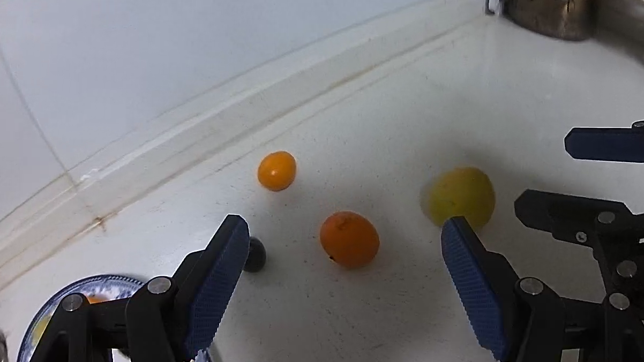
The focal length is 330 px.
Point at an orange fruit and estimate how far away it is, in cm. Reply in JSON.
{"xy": [347, 236], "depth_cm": 20.2}
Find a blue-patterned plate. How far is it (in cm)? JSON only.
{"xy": [106, 287], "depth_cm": 19.5}
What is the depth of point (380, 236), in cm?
23.9
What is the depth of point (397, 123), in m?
0.345
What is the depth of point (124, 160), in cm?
27.2
